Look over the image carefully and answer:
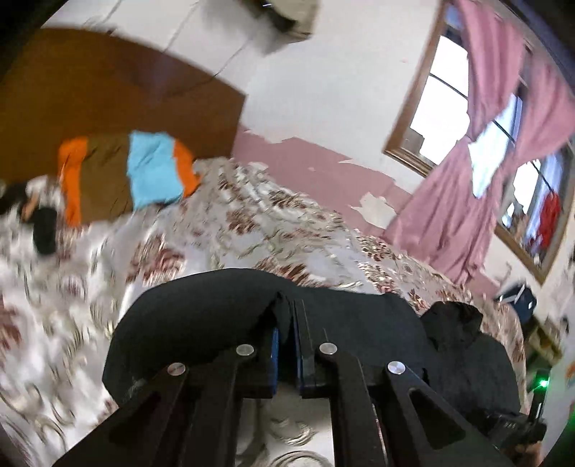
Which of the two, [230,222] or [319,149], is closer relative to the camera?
[230,222]

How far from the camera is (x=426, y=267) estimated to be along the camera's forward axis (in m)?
1.028

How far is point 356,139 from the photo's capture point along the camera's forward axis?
3.535 ft

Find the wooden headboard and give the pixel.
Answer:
(107, 97)

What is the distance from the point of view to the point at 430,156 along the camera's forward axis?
1014mm

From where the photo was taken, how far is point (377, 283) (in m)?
0.506

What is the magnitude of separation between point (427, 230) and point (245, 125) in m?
1.250

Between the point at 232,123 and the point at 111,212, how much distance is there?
97.5 cm

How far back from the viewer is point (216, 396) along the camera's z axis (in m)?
0.051

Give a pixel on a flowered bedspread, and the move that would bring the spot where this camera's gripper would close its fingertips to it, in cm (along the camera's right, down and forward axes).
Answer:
(252, 222), offset (-10.0, -12.3, 55.9)

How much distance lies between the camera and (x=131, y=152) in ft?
1.663

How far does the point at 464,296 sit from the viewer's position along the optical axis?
0.907 meters

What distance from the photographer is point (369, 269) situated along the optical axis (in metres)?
0.561

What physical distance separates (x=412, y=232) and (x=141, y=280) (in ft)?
4.083

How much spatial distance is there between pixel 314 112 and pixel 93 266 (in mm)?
1263

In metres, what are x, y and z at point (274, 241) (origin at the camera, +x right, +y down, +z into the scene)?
(-0.029, -0.026, 0.642)

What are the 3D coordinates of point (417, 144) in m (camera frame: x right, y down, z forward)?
(0.783, -0.622, 1.021)

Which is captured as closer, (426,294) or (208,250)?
(208,250)
